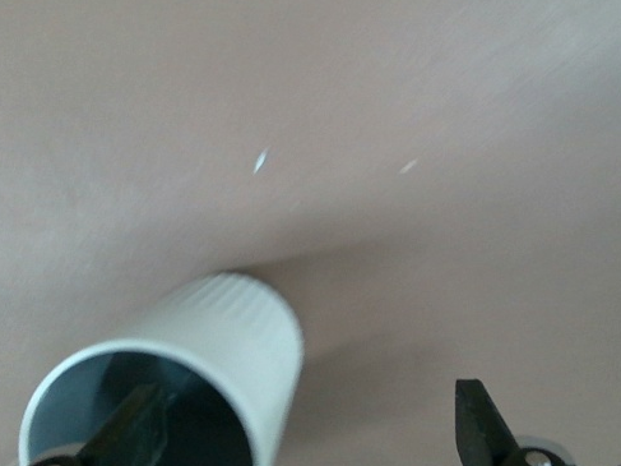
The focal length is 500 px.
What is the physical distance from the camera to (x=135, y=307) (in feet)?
0.839

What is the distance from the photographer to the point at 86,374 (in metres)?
0.178

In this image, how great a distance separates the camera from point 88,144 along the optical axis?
244 mm

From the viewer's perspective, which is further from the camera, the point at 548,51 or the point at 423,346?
the point at 423,346

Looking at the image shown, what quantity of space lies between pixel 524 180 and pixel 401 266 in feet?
0.228

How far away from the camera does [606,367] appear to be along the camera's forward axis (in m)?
0.229

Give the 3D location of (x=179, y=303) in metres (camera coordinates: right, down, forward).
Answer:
(-0.055, 0.029, 0.213)

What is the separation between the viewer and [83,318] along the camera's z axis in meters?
0.261

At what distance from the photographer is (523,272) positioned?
227 millimetres

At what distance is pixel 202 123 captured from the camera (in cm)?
23.5

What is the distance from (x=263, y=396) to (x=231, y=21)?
16.3 cm

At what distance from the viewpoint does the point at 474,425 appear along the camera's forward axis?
12.4 centimetres

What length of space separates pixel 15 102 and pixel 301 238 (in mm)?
154

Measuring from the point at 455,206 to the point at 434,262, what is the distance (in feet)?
0.093

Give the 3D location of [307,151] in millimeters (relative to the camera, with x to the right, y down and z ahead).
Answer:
(-1, -38, 231)

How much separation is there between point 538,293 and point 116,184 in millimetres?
209

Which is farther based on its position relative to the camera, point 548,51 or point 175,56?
point 175,56

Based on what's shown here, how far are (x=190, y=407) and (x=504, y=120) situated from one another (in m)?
0.193

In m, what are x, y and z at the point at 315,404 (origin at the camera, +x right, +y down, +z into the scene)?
(0.003, 0.086, 0.253)

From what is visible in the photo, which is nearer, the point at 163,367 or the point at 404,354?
the point at 163,367

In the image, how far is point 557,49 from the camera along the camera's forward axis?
207 millimetres
